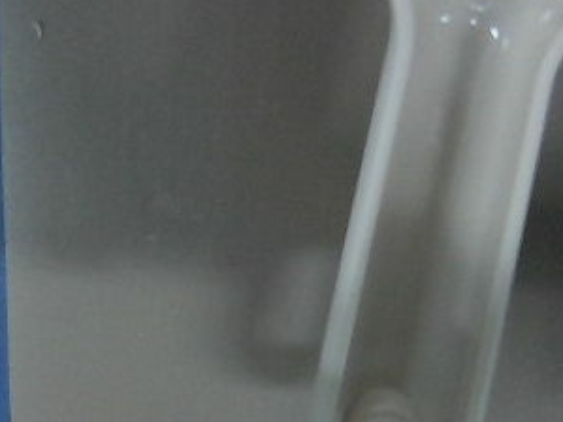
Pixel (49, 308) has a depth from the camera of 25 cm.
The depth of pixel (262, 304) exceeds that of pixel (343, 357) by 7 cm.
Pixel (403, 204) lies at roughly 17 cm from the camera.
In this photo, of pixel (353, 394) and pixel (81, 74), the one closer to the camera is pixel (353, 394).
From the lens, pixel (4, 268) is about 25 cm away.
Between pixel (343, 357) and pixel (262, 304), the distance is 8 cm.
